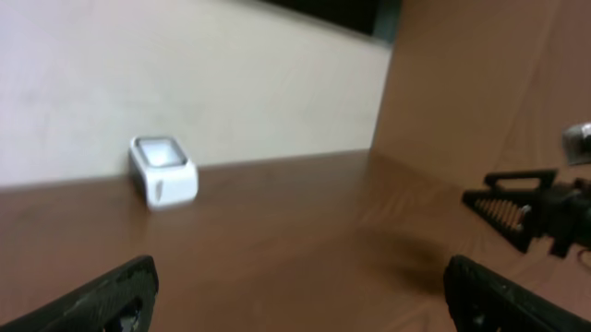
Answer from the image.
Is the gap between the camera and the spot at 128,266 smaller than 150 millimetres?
Yep
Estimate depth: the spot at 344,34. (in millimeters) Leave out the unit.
837
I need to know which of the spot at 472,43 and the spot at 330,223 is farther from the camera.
spot at 472,43
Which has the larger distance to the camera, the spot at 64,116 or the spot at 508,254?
spot at 508,254
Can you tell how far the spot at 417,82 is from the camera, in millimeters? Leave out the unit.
979
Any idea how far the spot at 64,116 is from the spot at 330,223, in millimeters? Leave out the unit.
487
